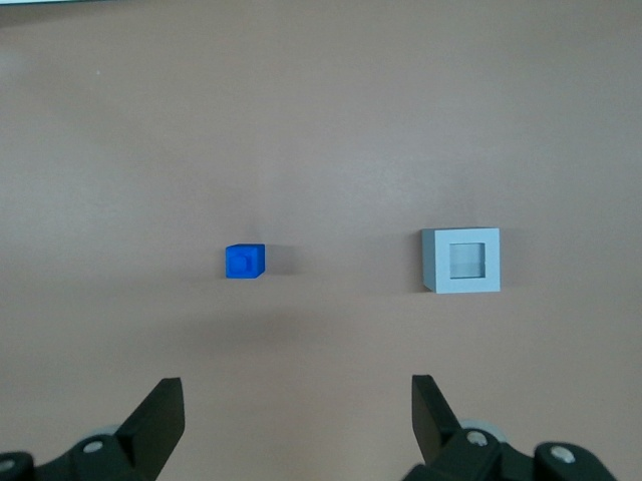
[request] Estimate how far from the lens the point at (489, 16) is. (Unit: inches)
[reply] Close to 23.4 in.
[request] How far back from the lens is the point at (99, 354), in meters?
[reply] About 0.640 m.
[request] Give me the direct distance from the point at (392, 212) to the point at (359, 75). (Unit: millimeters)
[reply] It's about 222 mm.
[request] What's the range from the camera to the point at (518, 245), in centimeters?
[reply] Roughly 61.8 cm.
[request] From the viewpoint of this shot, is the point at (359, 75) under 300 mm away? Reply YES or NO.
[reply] NO
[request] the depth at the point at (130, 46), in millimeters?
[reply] 605 mm from the camera.
